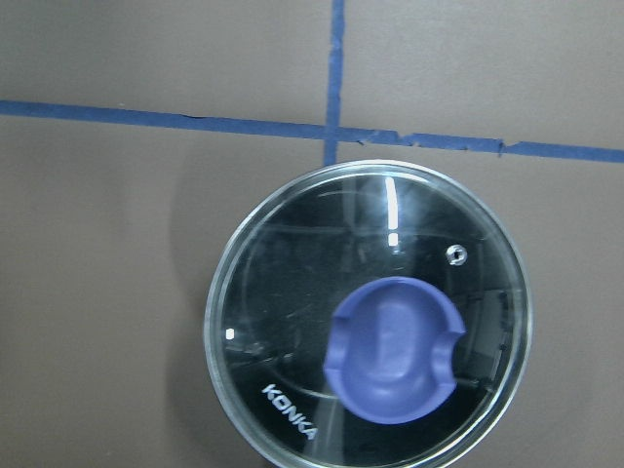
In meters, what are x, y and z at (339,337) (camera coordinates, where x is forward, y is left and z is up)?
(0.194, -0.012, -0.043)

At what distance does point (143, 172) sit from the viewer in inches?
12.45

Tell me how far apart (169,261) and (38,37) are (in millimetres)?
176

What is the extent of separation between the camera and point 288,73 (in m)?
0.32

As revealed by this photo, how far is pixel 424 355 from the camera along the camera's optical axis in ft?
0.66

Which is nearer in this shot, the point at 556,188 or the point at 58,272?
the point at 58,272

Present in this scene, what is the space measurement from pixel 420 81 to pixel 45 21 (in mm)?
262

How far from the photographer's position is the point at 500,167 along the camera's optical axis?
0.34m

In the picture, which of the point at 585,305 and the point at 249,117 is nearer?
the point at 249,117

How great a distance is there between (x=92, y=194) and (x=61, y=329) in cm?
9.7

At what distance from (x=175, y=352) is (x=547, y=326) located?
0.28 meters

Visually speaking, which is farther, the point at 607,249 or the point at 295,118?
the point at 607,249

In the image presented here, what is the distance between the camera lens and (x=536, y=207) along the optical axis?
33.9 cm

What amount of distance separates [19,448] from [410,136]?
0.36m

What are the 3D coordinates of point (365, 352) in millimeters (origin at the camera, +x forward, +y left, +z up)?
(200, -23, -51)

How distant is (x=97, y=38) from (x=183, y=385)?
0.816 feet

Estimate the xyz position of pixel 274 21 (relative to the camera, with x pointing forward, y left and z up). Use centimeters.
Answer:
(31.7, 2.7, 15.0)

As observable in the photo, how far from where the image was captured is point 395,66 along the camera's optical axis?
1.067 feet

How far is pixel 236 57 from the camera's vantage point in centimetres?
31.7

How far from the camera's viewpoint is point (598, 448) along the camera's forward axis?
0.35 m

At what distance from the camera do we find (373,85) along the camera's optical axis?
1.066 feet
